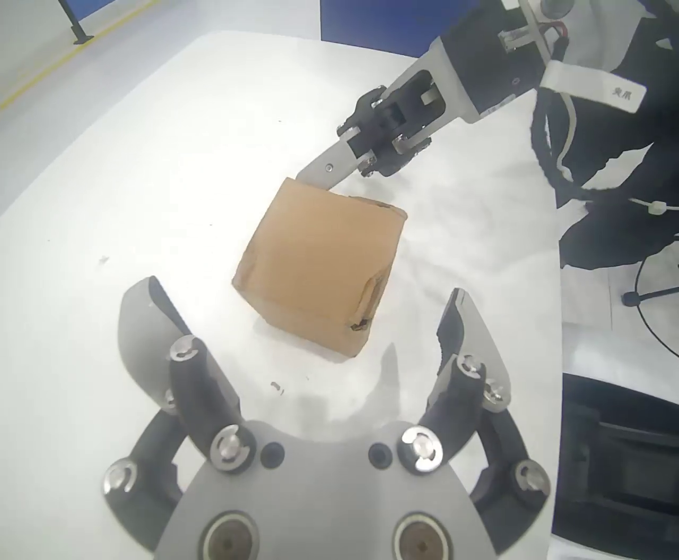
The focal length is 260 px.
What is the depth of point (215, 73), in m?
0.373
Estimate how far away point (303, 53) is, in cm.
39.6
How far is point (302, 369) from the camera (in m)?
0.195
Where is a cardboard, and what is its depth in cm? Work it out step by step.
Pixel: (314, 267)
Edge pixels: (250, 240), (384, 286)
Size in the image = sqrt((384 - 250)^2 + (286 - 240)^2) = 142 px
Physical size: about 8.0 cm
Depth = focal length * physical size / size in the image = 260 * 8.0 / 142 = 14.6 cm
